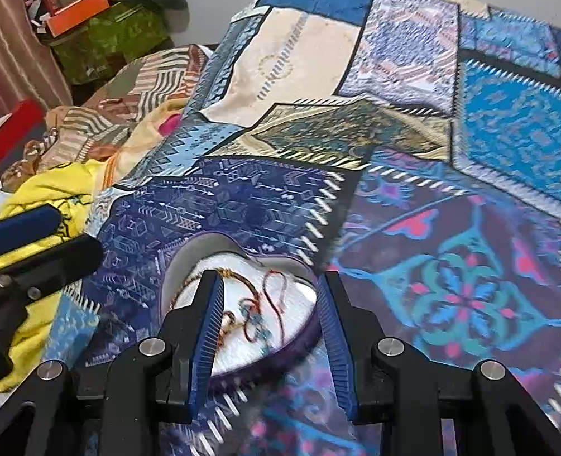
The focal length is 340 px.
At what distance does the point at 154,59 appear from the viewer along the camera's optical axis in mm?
949

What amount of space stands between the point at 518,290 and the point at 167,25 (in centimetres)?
187.7

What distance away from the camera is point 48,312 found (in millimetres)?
368

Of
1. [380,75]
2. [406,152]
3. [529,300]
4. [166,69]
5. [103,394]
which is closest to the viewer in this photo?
[103,394]

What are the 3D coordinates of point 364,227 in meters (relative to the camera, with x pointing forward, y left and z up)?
(0.230, -0.057, 0.000)

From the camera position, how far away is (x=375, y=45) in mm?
497

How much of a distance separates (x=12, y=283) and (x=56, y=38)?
5.483 ft

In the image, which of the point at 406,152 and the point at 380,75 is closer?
the point at 406,152

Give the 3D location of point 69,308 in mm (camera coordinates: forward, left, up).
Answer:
(304, 217, -89)

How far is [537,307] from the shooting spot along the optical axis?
175mm

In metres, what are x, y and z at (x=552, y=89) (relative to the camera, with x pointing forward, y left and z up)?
(0.387, -0.439, 0.205)

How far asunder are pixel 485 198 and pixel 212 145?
27.4 centimetres

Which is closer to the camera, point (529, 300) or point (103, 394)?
point (103, 394)

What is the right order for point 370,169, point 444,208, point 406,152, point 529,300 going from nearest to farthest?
point 529,300 < point 444,208 < point 370,169 < point 406,152

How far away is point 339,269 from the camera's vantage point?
0.22 m

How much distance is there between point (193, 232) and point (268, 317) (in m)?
0.11

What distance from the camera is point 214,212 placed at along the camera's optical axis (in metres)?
0.27

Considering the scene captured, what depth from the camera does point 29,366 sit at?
1.113ft

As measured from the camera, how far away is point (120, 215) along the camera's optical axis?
0.956ft

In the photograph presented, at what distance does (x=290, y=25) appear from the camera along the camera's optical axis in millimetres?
514

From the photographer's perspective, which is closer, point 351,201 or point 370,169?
point 351,201

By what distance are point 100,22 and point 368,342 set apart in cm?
157.8

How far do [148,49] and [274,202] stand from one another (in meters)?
1.57
